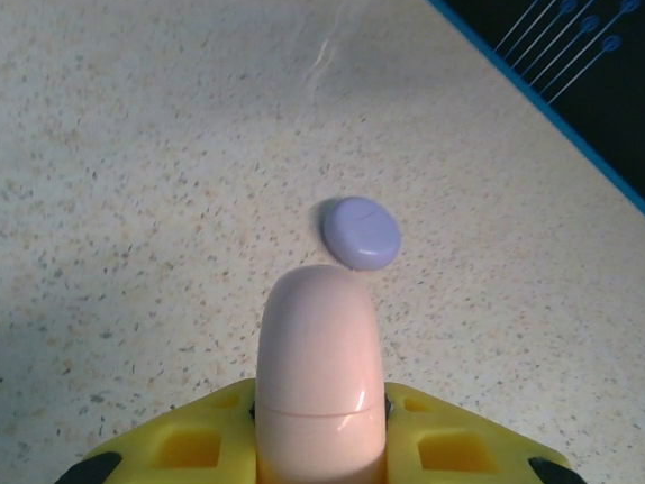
**What's the camera depth reading for the pink charging case at x=319, y=338? Use cm.**
6.3 cm

**Where along the depth axis is the surface at x=26, y=239, counting from the camera? Use cm.**
19.0 cm

**Would you say the purple case at x=361, y=233 sits under 10 cm away from the camera?**
No

**Find the depth of the surface at x=406, y=460. Use cm.**
6.0 cm

**Depth reading at the surface at x=169, y=169? Use cm.**
24.6 cm

